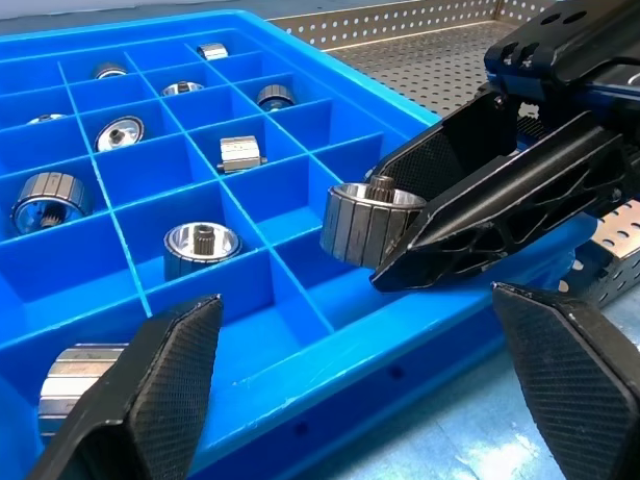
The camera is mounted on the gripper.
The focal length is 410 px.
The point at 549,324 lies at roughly 7.9 cm from the camera.
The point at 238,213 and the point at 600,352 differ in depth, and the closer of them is the point at 600,352.
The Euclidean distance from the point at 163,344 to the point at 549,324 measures 7.3 cm.
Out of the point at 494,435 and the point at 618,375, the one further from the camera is the point at 494,435.
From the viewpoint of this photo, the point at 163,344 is 7.2 cm away.
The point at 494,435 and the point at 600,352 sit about 10.1 cm from each other.
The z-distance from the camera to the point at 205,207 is 20.0 cm.
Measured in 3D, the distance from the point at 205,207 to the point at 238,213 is 2.5 cm.
